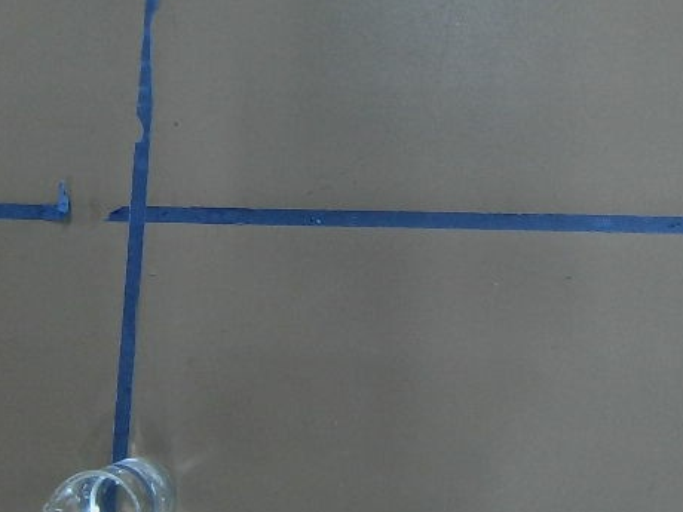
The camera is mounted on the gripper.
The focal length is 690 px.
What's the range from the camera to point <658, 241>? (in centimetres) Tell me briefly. 39.3 cm.
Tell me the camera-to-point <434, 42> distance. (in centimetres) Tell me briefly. It's about 42.4 cm away.
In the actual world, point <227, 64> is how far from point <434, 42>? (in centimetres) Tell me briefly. I get 12.9 cm.
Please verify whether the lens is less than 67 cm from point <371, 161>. yes
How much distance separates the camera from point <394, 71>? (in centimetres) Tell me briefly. Somewhere near 42.5 cm.
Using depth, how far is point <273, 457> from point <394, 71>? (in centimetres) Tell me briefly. The distance is about 24.4 cm.
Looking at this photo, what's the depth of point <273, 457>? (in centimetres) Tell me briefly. About 40.5 cm.
